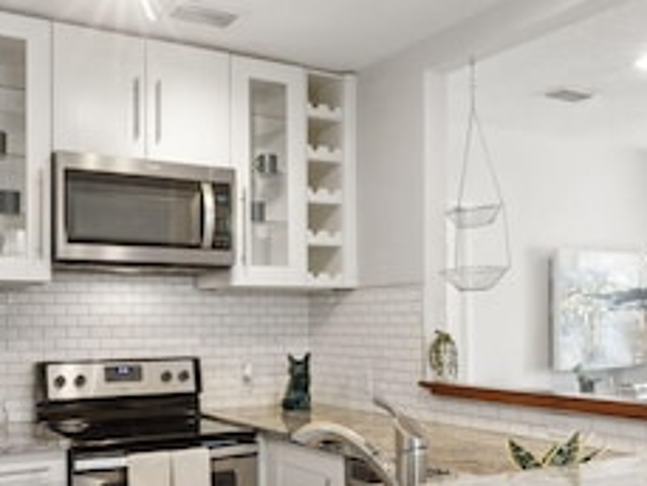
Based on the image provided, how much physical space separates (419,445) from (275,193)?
8.22 ft

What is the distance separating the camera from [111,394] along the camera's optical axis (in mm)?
3682

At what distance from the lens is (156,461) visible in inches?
122

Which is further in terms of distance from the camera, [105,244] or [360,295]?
[360,295]

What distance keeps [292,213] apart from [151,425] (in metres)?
1.23

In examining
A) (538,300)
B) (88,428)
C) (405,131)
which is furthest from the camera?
(538,300)

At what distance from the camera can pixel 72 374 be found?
3588mm

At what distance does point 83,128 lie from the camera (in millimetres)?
3433

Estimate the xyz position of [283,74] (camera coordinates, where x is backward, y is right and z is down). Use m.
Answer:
(-4.01, -0.21, -0.79)

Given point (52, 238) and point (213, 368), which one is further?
point (213, 368)

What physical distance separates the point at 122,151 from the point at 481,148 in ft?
9.15

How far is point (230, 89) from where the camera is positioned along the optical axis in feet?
12.6

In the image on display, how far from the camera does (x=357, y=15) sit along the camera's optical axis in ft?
11.4

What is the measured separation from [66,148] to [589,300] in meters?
3.98

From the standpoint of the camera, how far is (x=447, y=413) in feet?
11.4

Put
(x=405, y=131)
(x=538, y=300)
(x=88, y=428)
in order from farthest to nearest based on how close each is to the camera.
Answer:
(x=538, y=300)
(x=405, y=131)
(x=88, y=428)

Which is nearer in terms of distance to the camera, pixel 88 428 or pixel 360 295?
pixel 88 428

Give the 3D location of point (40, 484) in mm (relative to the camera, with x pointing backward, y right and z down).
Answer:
(-2894, -1062, 906)

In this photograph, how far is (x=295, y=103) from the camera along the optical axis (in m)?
4.05

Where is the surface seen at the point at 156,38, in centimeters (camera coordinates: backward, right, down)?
(-365, -75, -89)

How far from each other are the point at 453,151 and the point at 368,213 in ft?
5.23

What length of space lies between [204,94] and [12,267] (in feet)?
3.87

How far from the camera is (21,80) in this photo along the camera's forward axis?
339cm
